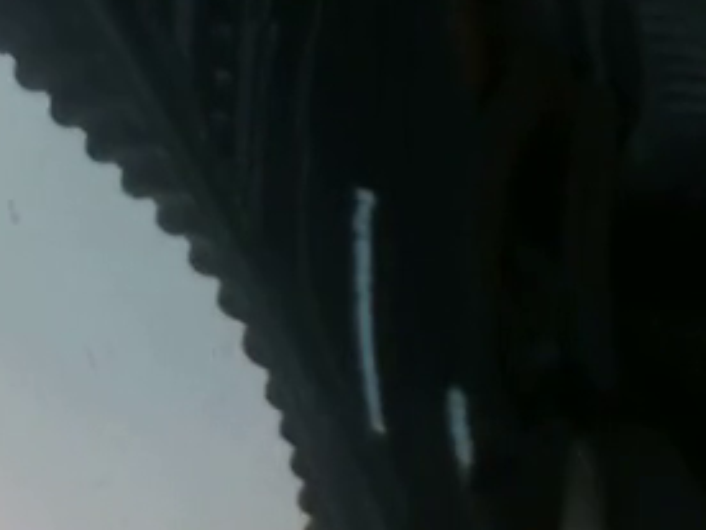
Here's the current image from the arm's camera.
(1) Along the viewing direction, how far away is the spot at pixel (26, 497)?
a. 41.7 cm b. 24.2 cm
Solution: a
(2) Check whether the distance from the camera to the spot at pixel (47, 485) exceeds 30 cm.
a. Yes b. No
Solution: a
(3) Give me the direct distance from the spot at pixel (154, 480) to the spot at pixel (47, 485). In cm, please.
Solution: 3.0 cm
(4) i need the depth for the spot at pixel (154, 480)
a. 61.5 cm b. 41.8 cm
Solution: b
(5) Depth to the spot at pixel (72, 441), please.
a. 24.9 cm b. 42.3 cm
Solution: b
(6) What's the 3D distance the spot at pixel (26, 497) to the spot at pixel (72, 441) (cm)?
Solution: 2.0 cm
